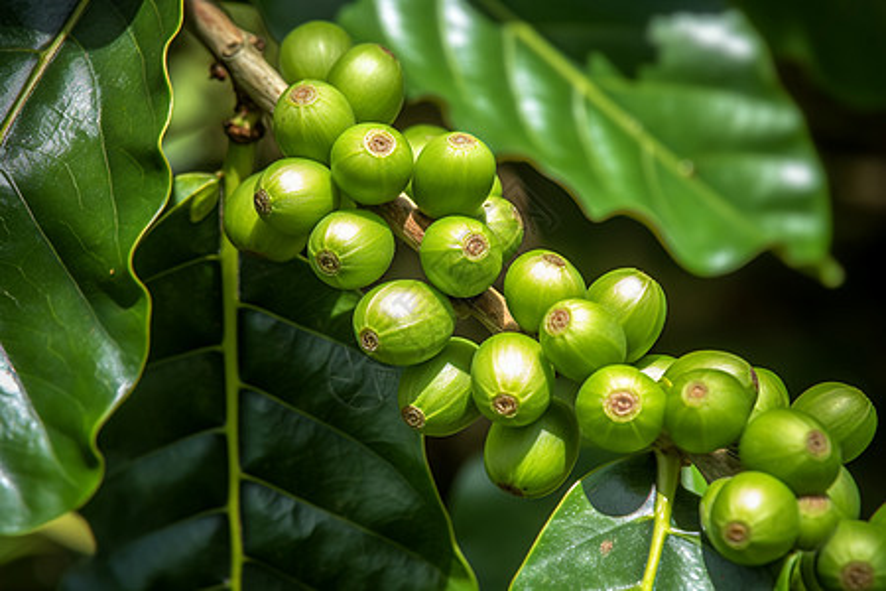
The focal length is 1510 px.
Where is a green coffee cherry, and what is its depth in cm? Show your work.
Position in the image: (792, 450)
Opposite edges: (745, 428), (837, 473)
Size in the image = √((837 − 745)² + (473 − 428)²) = 102 px
Actual size ≈ 1.4 cm
Distance = focal length × actual size ÷ size in the image = 1510 × 1.4 ÷ 102 = 20.7 cm
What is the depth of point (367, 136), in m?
0.226
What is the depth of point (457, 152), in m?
0.223
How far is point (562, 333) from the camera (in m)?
0.213
